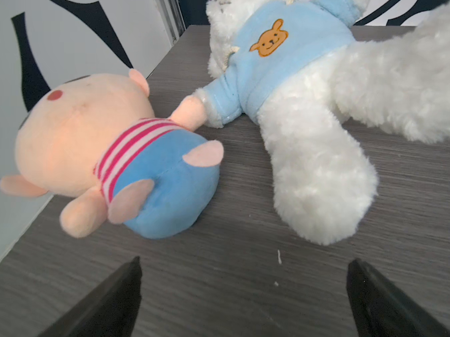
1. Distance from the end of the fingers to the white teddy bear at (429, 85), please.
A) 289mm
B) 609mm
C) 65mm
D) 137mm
D
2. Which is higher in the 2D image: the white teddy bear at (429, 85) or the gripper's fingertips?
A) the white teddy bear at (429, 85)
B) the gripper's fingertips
A
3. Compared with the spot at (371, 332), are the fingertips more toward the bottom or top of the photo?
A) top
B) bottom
A
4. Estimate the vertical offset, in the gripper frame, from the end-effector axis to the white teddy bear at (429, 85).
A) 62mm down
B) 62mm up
B
